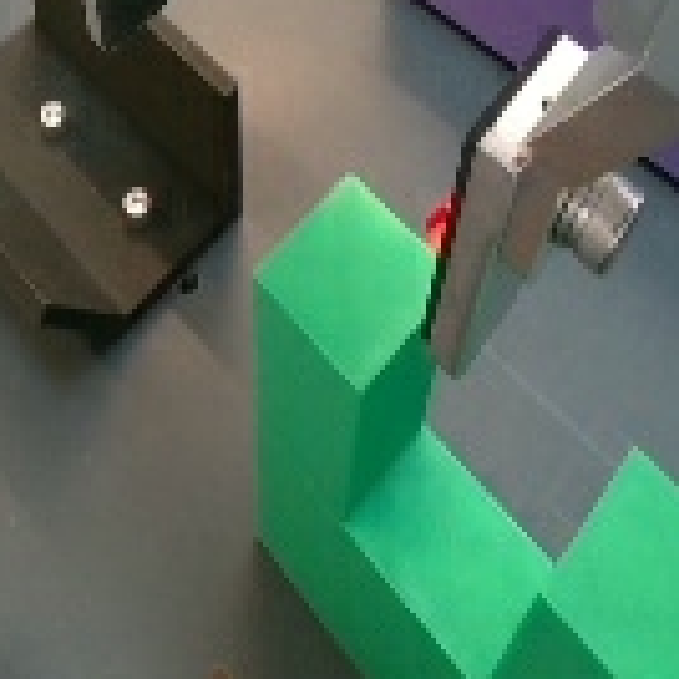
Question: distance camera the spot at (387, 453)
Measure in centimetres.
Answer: It's about 18.8 centimetres away.

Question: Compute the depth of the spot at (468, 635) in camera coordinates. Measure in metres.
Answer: I'd say 0.180 metres.

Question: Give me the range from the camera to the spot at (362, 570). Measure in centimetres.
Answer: It's 19.3 centimetres away.

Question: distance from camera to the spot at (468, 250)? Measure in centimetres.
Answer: I'd estimate 12.7 centimetres.

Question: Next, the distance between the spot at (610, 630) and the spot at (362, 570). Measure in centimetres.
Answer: They're about 6.9 centimetres apart.

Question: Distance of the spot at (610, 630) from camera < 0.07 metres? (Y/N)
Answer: N

